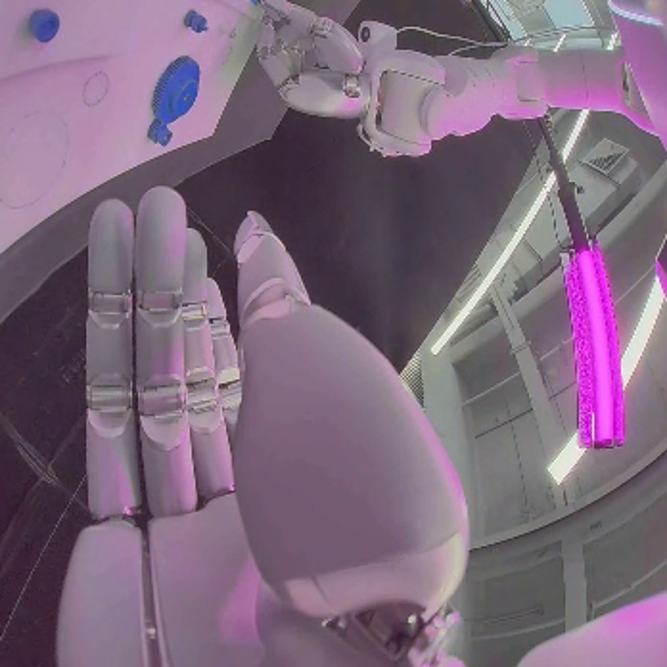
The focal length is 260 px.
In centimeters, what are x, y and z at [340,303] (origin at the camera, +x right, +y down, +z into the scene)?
(3.3, -11.6, 126.0)

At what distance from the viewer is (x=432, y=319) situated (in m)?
1.372

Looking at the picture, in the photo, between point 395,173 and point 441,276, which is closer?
point 395,173

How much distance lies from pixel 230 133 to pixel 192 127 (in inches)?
6.45

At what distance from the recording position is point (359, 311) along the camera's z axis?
4.242 feet

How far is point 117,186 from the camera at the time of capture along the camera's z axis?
0.194 meters

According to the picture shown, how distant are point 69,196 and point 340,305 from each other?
1157mm

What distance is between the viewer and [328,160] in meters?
0.969

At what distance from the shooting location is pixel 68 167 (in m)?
0.112

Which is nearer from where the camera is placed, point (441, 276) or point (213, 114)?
point (213, 114)

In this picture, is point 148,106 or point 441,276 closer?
point 148,106

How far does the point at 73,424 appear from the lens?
1.319ft

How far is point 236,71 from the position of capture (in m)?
0.271

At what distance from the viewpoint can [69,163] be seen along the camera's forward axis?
0.111 m

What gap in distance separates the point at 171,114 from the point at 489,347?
324.7 cm

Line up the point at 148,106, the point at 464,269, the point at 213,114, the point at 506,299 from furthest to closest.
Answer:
the point at 506,299, the point at 464,269, the point at 213,114, the point at 148,106

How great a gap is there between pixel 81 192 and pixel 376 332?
1.298 m

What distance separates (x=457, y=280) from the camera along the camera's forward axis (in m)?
1.289

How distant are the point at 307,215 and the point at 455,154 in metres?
0.717

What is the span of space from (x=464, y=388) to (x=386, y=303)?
206.2 cm

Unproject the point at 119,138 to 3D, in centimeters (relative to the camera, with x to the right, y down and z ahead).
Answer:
(-18.6, -14.6, 15.4)

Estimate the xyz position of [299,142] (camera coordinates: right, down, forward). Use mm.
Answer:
(-111, -604, 911)

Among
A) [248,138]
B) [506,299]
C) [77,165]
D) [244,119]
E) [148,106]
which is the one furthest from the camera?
[506,299]
